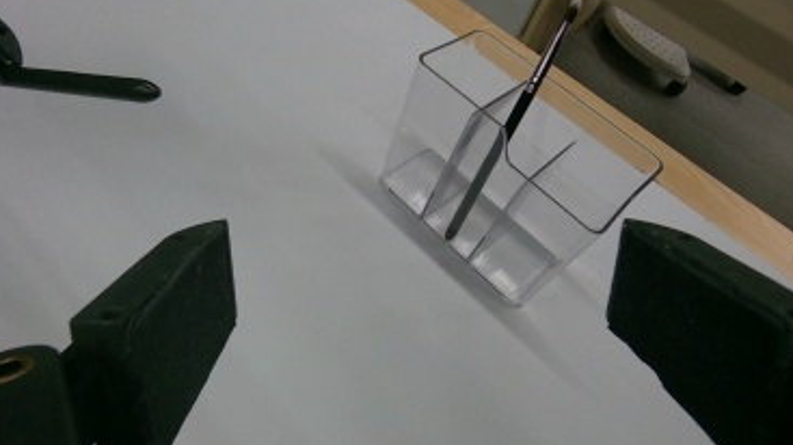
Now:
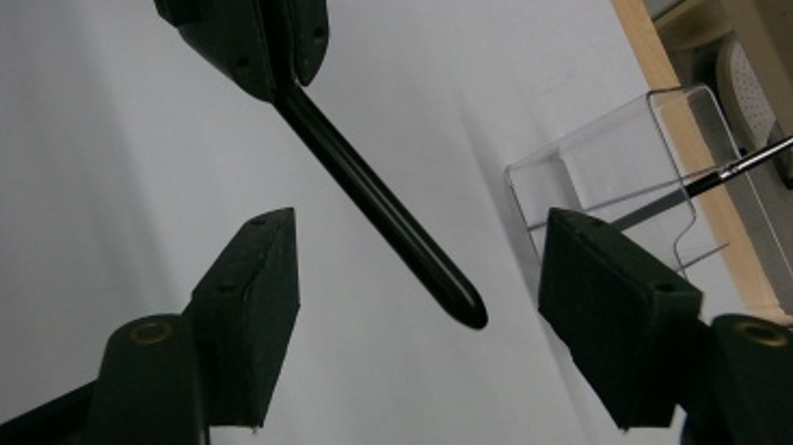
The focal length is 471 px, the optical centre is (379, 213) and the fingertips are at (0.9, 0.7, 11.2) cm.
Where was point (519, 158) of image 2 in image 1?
[384, 163]
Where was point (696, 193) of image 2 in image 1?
[516, 123]
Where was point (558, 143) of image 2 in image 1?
[403, 127]
